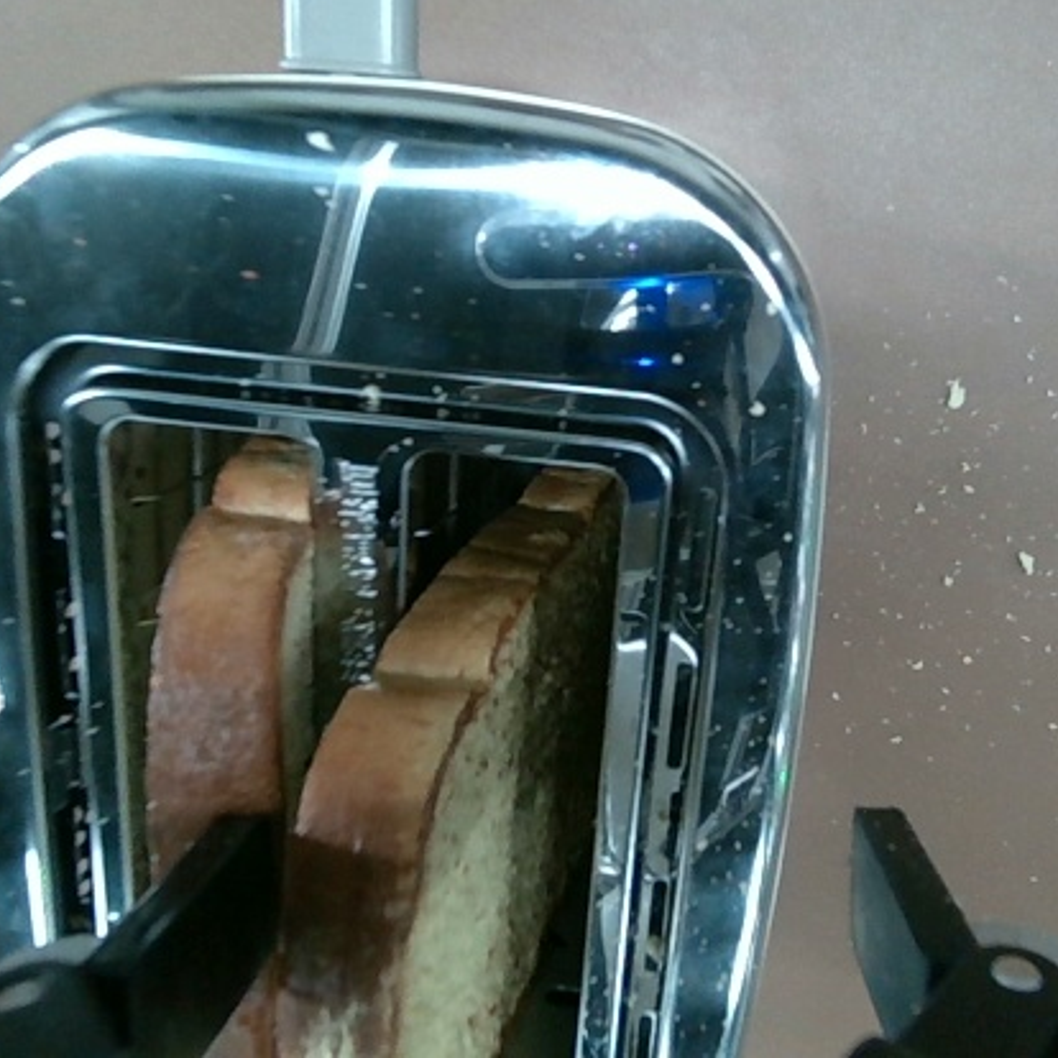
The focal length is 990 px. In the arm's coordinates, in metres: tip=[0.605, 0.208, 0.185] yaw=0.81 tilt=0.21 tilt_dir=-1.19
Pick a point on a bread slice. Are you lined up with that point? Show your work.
Bread slice: at (445, 813)
Going straight down, the gripper lands at: (593, 705)
Gap right in the picture ≈ -0.014 m
Gap up in the picture ≈ 0.015 m (measured in the arm's xy plane; from this camera angle, the point appears below the landing spot)
Picture right, in the arm's axes = (cos(yaw), sin(yaw)) = (cos(0.81), sin(0.81)) = (0.689, 0.724)
Picture up, in the arm's axes = (-sin(yaw), cos(yaw)) = (-0.724, 0.689)
Move = gap right · picture right + gap up · picture up = -0.014 · (0.689, 0.724) + 0.015 · (-0.724, 0.689) = (-0.021, 0.000) m
Target = tip + move = (0.605, 0.208) + (-0.021, 0.000) = (0.584, 0.208) m
Length of the move = √((-0.021)² + 0.000²) = 0.021 m
Lined up (within 0.02 m)? 0.021 ≥ 0.02, so no
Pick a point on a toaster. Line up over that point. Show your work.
Toaster: at (456, 290)
Going straight down, the gripper lands at: (593, 705)
Gap right in the picture ≈ -0.015 m
Gap up in the picture ≈ 0.088 m
Picture right, in the arm's axes = (cos(yaw), sin(yaw)) = (cos(0.81), sin(0.81)) = (0.689, 0.724)
Picture up, in the arm's axes = (-sin(yaw), cos(yaw)) = (-0.724, 0.689)
Move = gap right · picture right + gap up · picture up = -0.015 · (0.689, 0.724) + 0.088 · (-0.724, 0.689) = (-0.074, 0.050) m
Target = tip + move = (0.605, 0.208) + (-0.074, 0.050) = (0.531, 0.258) m
Length of the move = √((-0.074)² + 0.050²) = 0.089 m
Already lined up (within 0.02 m)? 0.089 ≥ 0.02, so no
